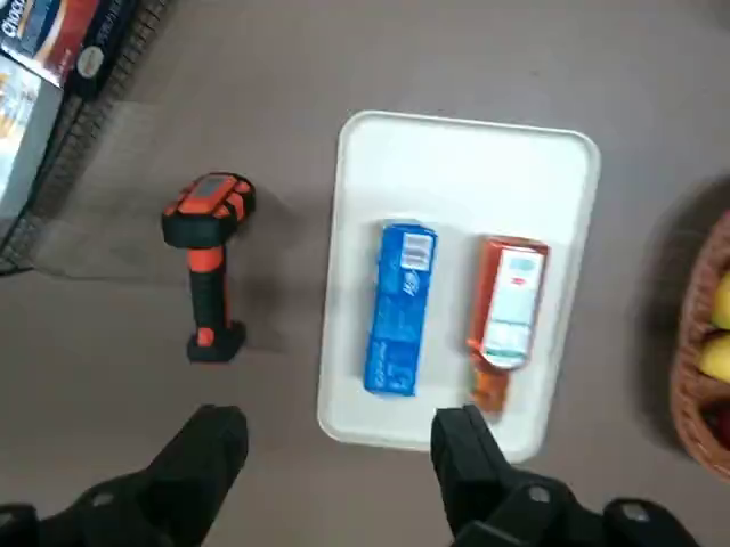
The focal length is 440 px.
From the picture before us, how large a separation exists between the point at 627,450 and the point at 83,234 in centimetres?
68.6

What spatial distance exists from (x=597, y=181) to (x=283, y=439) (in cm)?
46.3

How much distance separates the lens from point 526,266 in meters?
0.417

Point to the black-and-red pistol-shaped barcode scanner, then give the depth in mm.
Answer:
(211, 262), 422 mm

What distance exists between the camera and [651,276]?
474mm

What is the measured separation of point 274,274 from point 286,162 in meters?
0.124

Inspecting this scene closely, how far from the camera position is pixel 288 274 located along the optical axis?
0.497 m

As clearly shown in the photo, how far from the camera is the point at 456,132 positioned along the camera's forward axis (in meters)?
0.452

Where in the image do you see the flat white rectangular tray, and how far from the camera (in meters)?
(456, 154), 0.457 meters

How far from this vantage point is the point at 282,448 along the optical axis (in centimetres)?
54.7

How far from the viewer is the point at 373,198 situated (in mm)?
472

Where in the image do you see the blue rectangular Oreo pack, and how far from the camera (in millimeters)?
(399, 309), 440 millimeters

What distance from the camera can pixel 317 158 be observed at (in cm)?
46.7

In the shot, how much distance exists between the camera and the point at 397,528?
562 millimetres

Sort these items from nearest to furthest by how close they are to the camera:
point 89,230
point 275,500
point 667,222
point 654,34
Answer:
1. point 654,34
2. point 667,222
3. point 89,230
4. point 275,500

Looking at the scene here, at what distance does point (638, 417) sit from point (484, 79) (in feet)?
1.380

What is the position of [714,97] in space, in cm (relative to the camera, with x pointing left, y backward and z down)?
(-34.1, -43.2, -17.9)

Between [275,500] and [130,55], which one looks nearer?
[130,55]

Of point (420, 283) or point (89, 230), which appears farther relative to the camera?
point (89, 230)

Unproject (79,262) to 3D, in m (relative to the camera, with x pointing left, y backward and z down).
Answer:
(0.337, -0.510, -0.018)
